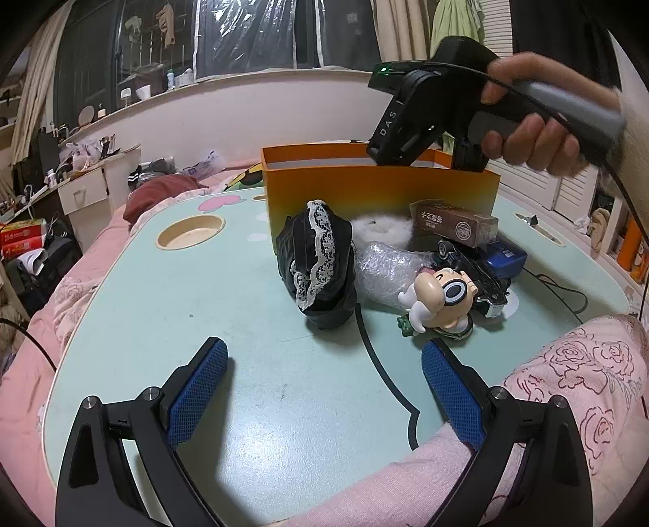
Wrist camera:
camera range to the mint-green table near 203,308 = 6.2 inches.
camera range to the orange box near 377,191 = 6.9 inches.
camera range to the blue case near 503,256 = 6.1 inches.
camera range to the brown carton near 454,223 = 5.9 inches.
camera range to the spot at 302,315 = 6.0 inches.
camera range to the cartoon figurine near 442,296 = 4.5 inches.
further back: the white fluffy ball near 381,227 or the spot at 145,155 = The spot at 145,155.
